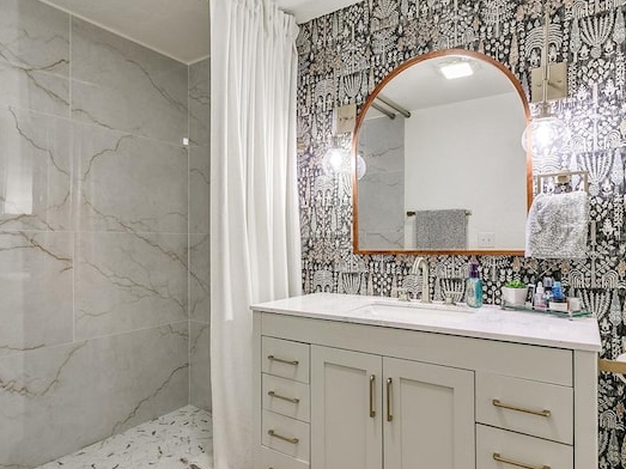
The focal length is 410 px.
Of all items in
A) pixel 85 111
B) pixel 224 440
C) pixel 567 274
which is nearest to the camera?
pixel 567 274

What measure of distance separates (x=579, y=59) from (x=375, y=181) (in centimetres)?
100

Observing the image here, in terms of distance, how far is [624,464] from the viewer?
4.80 ft

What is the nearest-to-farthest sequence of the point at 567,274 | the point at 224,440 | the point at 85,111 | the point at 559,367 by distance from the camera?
1. the point at 559,367
2. the point at 567,274
3. the point at 224,440
4. the point at 85,111

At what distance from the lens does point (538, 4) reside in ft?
5.52

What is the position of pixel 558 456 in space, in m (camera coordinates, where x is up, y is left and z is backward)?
(-0.64, -0.70, -1.13)

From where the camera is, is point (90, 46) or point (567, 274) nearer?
point (567, 274)

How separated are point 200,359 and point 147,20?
213 cm

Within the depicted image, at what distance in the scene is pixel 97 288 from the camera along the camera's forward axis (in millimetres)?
2429

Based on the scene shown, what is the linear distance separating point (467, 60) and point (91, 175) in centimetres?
210

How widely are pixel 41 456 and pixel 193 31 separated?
2.49 m

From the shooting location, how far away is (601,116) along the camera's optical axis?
1.55 meters

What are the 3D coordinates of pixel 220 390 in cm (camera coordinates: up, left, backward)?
(-75, 44, -197)

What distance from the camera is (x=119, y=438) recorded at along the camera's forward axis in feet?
7.99

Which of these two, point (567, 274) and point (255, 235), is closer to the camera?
point (567, 274)

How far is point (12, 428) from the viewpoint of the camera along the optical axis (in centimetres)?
206

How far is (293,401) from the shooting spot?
65.9 inches

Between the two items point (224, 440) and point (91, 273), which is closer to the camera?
point (224, 440)

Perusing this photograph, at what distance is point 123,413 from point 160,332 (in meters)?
0.51

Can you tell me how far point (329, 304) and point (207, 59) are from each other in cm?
199

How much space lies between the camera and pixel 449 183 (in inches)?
74.1

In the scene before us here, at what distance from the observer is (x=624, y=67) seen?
151 centimetres

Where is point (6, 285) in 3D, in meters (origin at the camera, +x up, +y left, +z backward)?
(-0.25, 1.50, -2.07)
